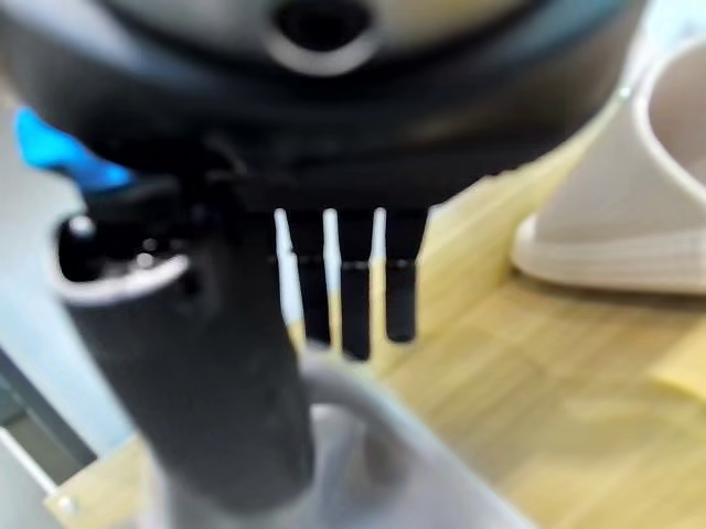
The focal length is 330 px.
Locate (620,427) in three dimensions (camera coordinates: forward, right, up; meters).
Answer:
(0.102, 0.082, -0.047)

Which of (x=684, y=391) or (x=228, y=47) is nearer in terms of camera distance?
(x=228, y=47)

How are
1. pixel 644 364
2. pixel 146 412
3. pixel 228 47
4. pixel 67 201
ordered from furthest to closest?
pixel 67 201 → pixel 644 364 → pixel 146 412 → pixel 228 47

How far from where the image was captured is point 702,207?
0.347 ft

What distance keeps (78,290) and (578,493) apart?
12.9 cm

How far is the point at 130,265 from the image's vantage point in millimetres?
56

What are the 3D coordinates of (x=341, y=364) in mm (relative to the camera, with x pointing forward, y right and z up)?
(116, -4, -31)

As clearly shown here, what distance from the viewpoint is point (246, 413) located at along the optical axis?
0.071 meters

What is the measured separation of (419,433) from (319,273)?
0.219ft

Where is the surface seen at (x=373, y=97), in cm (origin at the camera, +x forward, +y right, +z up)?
(4.5, 0.3, 2.4)

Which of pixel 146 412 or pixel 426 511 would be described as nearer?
pixel 146 412

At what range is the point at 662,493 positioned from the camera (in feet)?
0.269

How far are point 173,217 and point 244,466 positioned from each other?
6.0 centimetres

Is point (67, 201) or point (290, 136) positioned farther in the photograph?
point (67, 201)

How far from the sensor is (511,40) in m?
0.041

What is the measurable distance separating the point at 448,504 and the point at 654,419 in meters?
0.066

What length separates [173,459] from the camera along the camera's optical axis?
7.2cm

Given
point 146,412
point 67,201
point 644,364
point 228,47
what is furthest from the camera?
point 67,201

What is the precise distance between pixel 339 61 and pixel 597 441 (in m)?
0.126

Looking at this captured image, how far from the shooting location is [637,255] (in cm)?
13.1

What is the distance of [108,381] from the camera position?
2.40 inches

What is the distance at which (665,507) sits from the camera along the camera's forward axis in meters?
0.079

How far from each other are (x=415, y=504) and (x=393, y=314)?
0.061m
